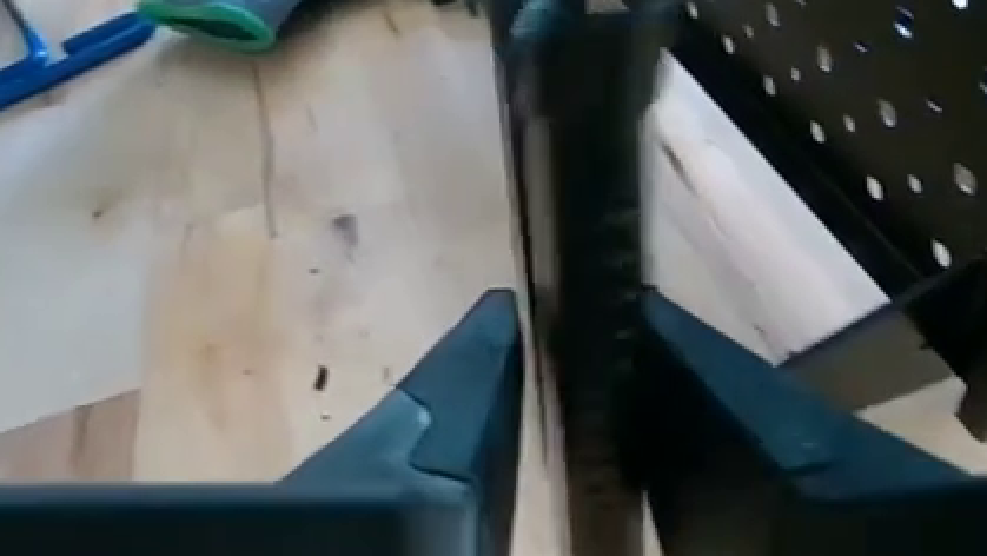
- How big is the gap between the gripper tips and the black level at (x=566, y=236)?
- 3.7 centimeters
